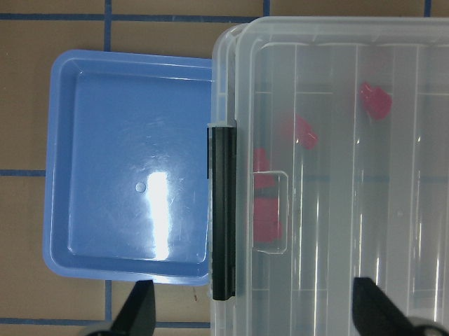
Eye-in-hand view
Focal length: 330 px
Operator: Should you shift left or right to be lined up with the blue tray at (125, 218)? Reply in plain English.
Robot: Relative to my fingers, the blue tray is on my left.
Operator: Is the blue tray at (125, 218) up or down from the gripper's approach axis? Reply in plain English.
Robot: To aim directly at the blue tray at (125, 218), the end effector must shift, in its own frame, down.
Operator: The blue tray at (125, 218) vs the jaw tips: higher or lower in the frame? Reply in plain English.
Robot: The blue tray at (125, 218) is higher in the frame.
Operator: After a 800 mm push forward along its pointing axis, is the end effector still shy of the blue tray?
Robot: nope
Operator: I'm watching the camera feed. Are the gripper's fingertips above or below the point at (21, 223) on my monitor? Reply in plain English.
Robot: The gripper's fingertips appear below the point at (21, 223) in the camera image.
